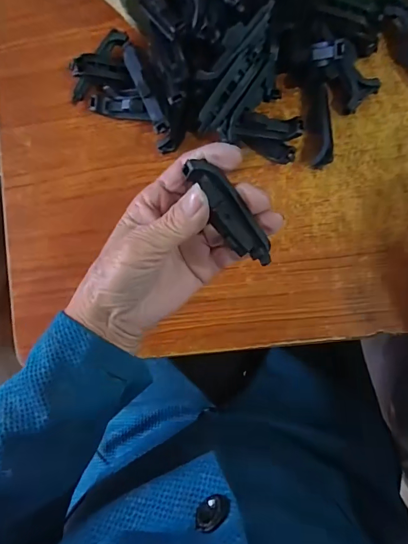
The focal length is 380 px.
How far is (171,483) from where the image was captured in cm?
24.6

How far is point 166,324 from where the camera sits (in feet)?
1.101

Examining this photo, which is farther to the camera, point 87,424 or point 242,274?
point 242,274

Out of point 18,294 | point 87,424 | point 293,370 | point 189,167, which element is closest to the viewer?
point 189,167

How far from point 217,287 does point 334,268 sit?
3.97 inches

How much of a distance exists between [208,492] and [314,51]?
1.080 feet

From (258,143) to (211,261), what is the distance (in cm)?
11.8

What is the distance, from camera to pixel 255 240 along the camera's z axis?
0.226m

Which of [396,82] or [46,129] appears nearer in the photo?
[396,82]

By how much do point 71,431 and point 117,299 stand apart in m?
0.102

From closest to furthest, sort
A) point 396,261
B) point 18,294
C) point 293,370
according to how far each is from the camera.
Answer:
point 396,261 < point 18,294 < point 293,370

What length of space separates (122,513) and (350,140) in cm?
33.3

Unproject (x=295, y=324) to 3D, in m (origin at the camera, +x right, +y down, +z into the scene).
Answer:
(0.079, 0.045, 0.327)

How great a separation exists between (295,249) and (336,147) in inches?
3.73

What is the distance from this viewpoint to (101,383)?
0.266 metres

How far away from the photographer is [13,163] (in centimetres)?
35.8

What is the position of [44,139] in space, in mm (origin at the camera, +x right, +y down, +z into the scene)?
(-152, -125, 362)

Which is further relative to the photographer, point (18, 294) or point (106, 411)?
point (18, 294)

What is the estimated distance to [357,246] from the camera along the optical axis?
0.321 metres

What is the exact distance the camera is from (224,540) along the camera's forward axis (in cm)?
18.7

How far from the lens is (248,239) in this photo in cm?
22.5

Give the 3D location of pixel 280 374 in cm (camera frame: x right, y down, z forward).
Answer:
(8.4, 11.1, 41.4)

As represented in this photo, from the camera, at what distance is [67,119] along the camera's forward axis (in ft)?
1.177
